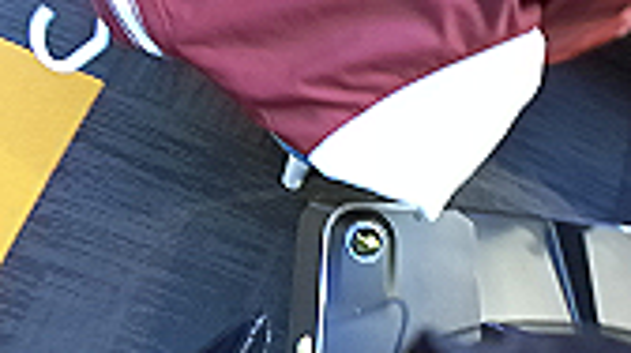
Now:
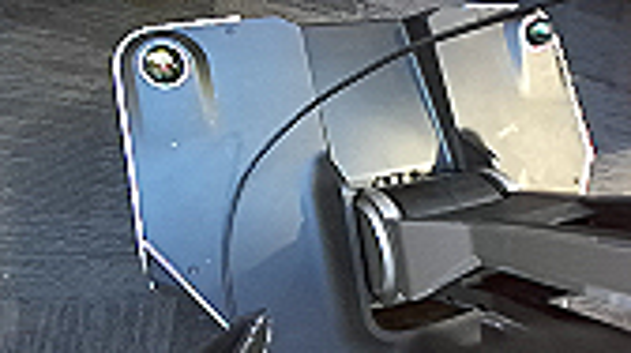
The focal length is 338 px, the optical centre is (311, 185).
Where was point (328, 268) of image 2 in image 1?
out of view
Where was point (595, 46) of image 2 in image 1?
out of view
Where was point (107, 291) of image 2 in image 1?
out of view
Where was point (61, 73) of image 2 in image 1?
[239, 182]
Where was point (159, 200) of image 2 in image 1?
out of view
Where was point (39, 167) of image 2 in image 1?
[198, 255]
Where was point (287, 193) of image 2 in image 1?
out of view
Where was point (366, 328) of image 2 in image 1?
out of view
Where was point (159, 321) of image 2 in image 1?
out of view
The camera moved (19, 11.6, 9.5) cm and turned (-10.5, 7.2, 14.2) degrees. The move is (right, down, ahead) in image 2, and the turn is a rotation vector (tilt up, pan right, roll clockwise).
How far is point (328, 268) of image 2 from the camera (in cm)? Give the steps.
In image 1: out of view, so can't triangulate
Depth ≈ 39.5 cm
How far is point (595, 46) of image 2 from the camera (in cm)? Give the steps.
In image 1: out of view, so can't triangulate
Depth ≈ 94.8 cm
